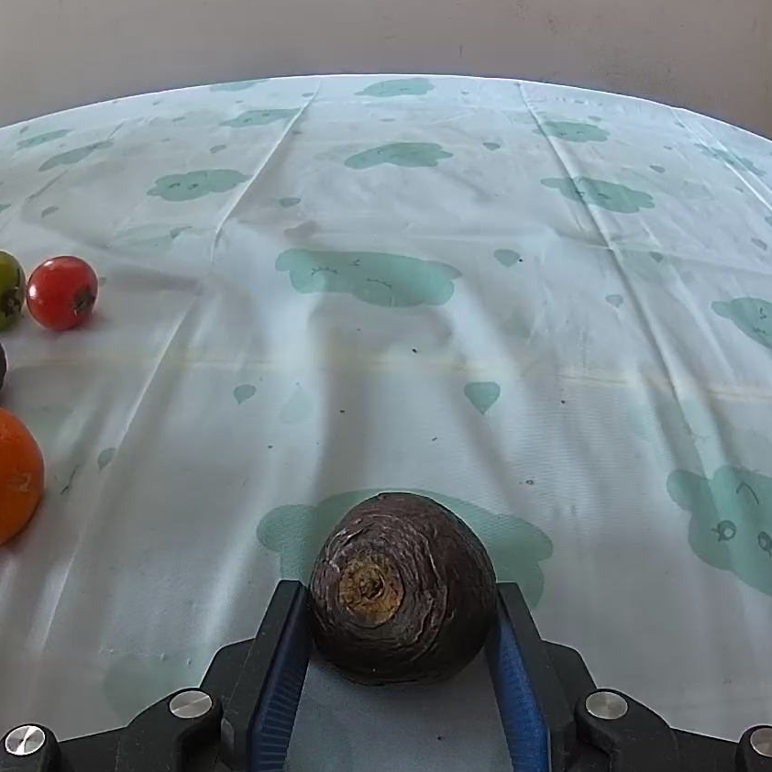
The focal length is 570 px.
1. What depth direction, closer to the camera or farther from it, takes the dark fruit at (400, 577) to the cloud-print cloth at (746, 465)?
1: closer
2: farther
2
2. From what you can see, is the dark fruit at (400, 577) too wide to fit between fingers opened to 0.07m?
1: No
2: Yes
1
3. To reach the cloud-print cloth at (746, 465), does the dark fruit at (400, 577) need to go left or right, judging by the image?
1: right
2: left
1
